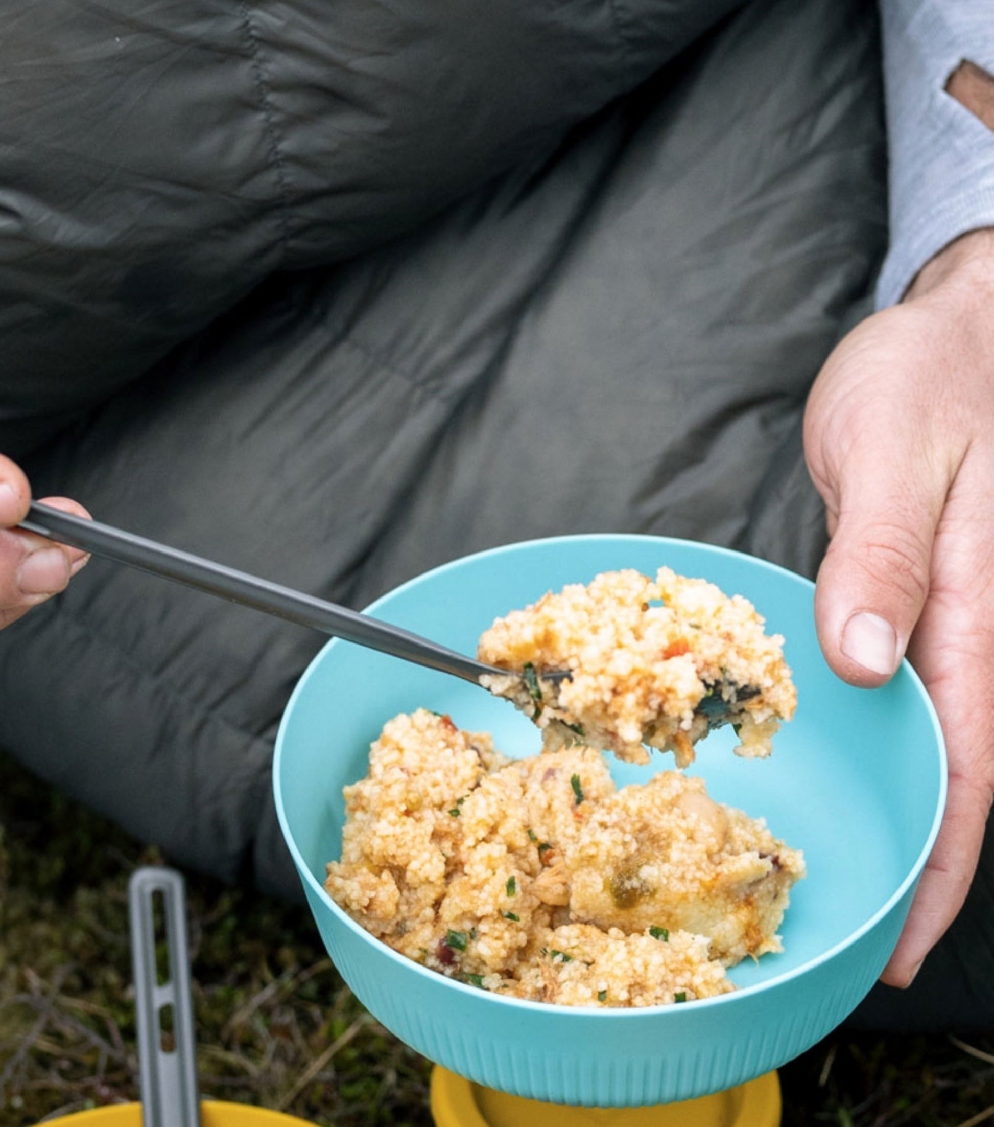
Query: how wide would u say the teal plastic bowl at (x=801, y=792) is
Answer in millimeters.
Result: Around 150 mm, I'd say.
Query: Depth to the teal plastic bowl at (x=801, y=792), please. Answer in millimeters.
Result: 460 mm.
